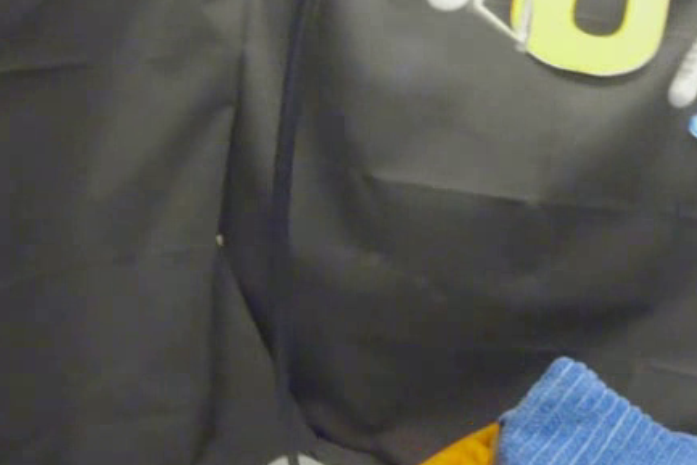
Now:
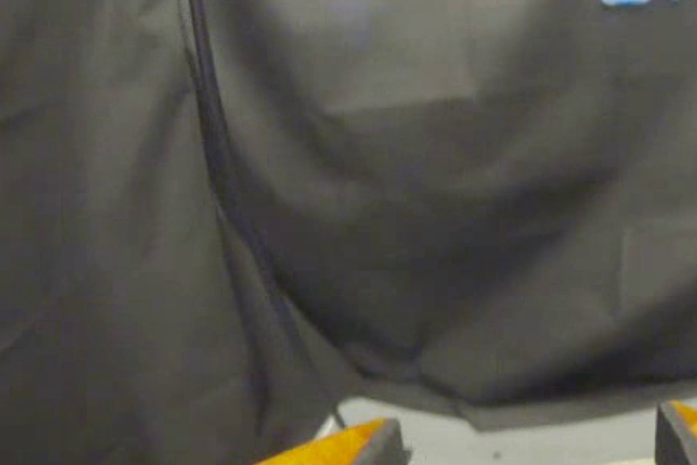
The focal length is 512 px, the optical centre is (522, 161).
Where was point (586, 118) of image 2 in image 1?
[641, 248]
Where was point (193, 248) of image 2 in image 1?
[179, 271]
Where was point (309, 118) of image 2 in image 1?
[351, 173]
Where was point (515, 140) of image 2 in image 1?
[561, 254]
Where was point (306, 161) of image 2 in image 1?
[331, 216]
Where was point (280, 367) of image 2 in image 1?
[234, 409]
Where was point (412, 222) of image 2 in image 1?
[423, 309]
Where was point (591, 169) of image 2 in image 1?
[627, 300]
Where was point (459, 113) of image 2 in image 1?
[513, 212]
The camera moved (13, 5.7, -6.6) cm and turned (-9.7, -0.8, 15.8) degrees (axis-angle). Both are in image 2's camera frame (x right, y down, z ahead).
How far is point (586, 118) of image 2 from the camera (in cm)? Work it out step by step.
Same point in image 1: (641, 248)
Lens distortion: too large to triangulate
Depth by eye ≈ 100.7 cm
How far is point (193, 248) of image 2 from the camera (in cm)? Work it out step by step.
Same point in image 1: (179, 271)
Lens distortion: too large to triangulate
Depth by eye ≈ 92.6 cm
